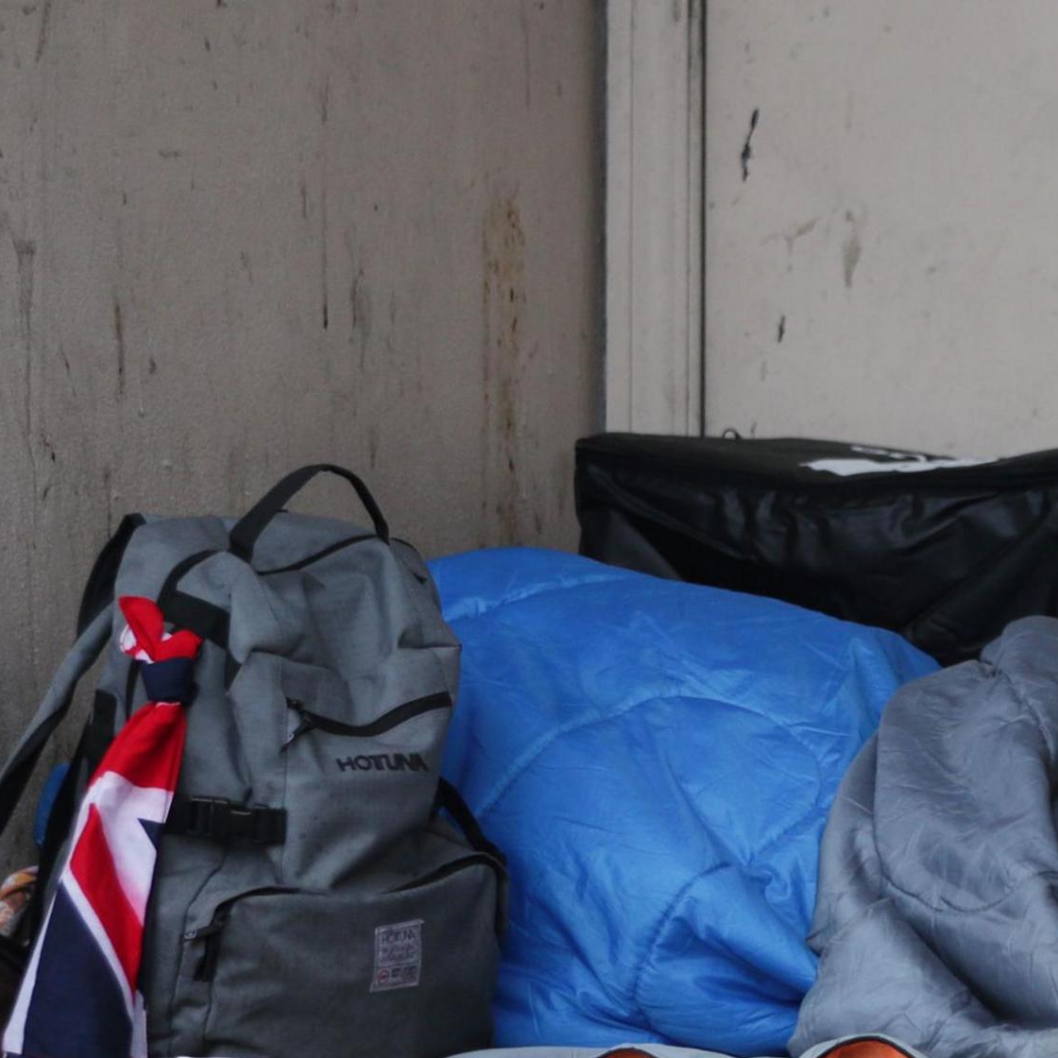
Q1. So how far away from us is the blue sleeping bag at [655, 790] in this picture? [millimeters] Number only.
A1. 3061

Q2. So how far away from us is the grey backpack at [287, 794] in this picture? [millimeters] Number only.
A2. 2757

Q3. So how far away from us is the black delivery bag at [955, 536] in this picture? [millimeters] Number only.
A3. 3626

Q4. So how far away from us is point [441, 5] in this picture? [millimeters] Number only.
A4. 3802

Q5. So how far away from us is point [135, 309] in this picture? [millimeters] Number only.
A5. 3207

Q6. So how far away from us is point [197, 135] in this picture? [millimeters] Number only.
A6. 3303

